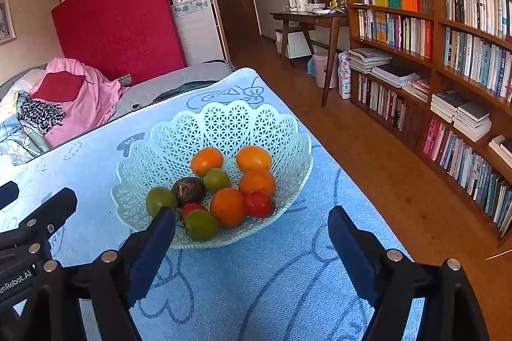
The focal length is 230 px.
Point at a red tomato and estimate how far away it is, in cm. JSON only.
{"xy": [259, 205], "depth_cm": 19.3}
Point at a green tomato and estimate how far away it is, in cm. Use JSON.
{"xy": [160, 197], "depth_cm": 20.9}
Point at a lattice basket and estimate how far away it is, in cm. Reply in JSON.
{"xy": [158, 161], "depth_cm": 28.2}
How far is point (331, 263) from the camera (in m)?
0.169
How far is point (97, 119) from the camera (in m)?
1.421
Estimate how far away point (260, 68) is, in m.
2.933
